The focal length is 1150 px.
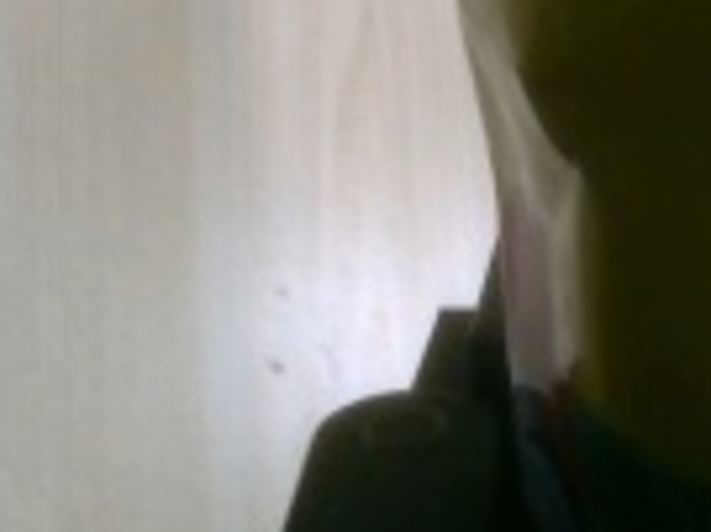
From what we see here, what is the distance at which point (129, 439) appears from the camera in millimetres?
223

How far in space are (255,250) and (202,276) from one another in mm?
18

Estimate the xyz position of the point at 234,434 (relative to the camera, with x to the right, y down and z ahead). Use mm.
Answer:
(-22, 33, 246)

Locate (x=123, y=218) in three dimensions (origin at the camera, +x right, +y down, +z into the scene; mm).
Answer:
(-41, -9, 230)

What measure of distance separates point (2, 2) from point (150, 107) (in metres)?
0.036

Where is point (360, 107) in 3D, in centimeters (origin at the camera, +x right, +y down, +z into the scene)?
(0.2, -4.1, 30.3)

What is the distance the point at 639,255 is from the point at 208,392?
0.624 ft

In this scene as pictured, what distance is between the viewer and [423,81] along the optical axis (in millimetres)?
331

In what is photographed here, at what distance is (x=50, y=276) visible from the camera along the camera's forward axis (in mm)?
214

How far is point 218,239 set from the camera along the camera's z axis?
0.822 feet

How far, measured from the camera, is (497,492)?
0.246ft

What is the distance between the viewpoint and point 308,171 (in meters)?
0.279

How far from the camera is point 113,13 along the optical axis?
0.769 ft

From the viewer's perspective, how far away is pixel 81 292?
0.219m

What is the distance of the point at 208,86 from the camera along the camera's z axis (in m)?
0.254
